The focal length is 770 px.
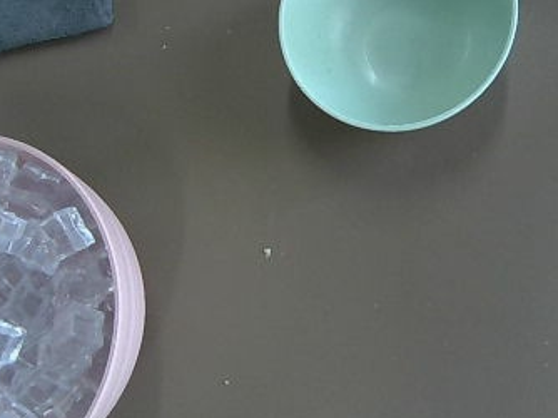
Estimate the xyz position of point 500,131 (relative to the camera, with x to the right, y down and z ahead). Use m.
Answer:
(0.133, -0.046, 0.452)

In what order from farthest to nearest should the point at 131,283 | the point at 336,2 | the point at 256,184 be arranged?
the point at 256,184 → the point at 336,2 → the point at 131,283

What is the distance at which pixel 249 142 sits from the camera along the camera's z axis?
19.65 inches

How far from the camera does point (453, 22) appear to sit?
1.485 ft

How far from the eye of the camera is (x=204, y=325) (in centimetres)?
49.4

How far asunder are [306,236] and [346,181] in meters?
0.04

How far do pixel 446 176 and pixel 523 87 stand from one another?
71mm

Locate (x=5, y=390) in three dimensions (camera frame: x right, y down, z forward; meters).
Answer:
(-0.154, 0.102, 0.463)

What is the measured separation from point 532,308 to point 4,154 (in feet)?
1.03

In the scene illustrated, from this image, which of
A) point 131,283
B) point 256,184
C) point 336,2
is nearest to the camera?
point 131,283

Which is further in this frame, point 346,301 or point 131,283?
point 346,301

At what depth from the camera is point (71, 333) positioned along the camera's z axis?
444 millimetres

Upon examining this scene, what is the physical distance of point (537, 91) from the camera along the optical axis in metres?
0.45

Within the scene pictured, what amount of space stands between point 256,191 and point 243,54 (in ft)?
0.30

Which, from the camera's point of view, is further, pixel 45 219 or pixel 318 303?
pixel 318 303

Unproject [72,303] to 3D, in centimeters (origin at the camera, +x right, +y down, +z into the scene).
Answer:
(-11.5, 5.2, 44.9)

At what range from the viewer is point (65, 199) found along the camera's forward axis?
447mm

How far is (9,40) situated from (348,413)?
0.34 meters

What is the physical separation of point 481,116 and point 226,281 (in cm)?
18.9

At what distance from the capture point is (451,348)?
447mm

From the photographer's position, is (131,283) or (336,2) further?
(336,2)

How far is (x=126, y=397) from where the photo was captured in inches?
19.85

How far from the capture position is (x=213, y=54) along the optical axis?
51.4 cm
